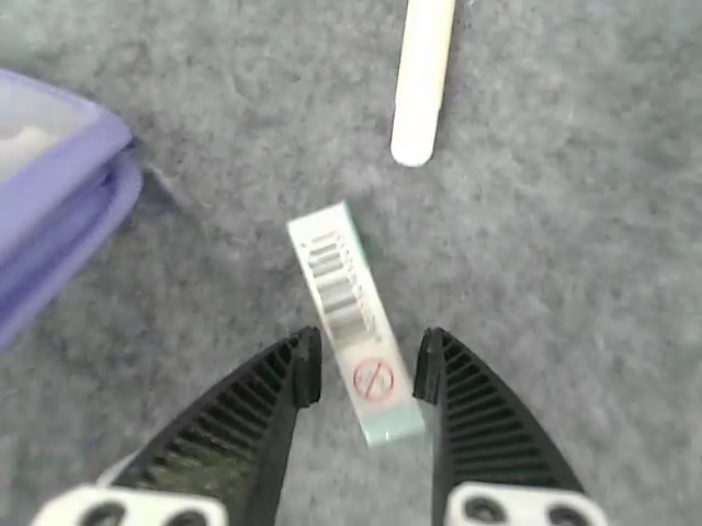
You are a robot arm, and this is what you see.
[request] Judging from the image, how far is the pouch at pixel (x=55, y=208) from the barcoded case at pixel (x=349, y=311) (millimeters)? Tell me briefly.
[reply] approx 67 mm
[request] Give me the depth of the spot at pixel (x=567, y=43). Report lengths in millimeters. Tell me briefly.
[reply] Maybe 136 mm.
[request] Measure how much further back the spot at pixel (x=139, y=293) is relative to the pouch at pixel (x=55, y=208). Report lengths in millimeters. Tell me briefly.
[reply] Something like 40 mm.
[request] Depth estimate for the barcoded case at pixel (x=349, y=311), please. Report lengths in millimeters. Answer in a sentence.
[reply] It's 122 mm away.
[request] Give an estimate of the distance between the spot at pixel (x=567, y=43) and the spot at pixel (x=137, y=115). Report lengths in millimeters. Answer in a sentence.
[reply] The distance is about 120 mm.
